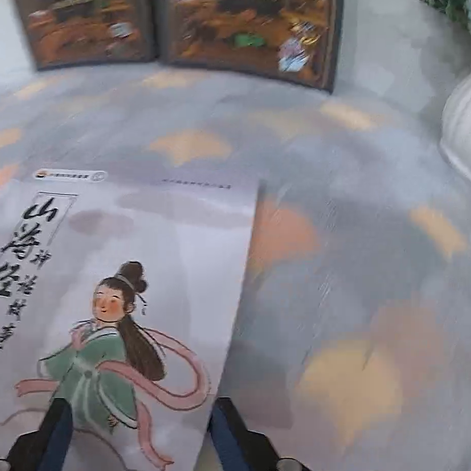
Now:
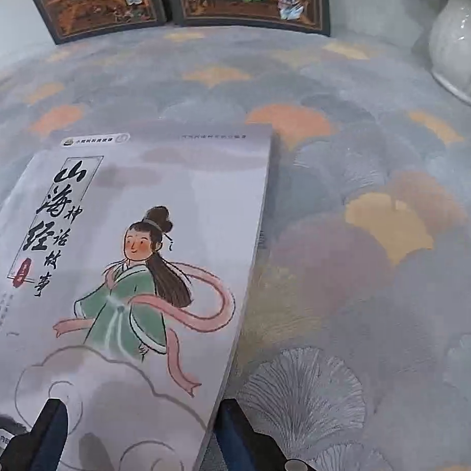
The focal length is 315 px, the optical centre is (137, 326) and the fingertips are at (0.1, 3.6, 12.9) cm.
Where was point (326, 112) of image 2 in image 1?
[317, 188]
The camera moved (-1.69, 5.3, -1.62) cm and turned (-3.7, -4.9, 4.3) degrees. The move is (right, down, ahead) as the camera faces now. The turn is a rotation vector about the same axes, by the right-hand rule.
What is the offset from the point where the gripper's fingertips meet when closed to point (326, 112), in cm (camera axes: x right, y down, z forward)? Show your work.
Same point in image 1: (317, 188)
Lens distortion: too large to triangulate
Estimated depth ≈ 15.0 cm
Right of the camera ≈ 13.1 cm
Down from the camera ≈ -14.8 cm
From the fingertips = (right, down, depth) - fingertips = (13.1, -14.8, 15.0) - (0.1, 3.6, 12.9) = (13.0, -18.4, 2.1) cm
Between the fingers? no
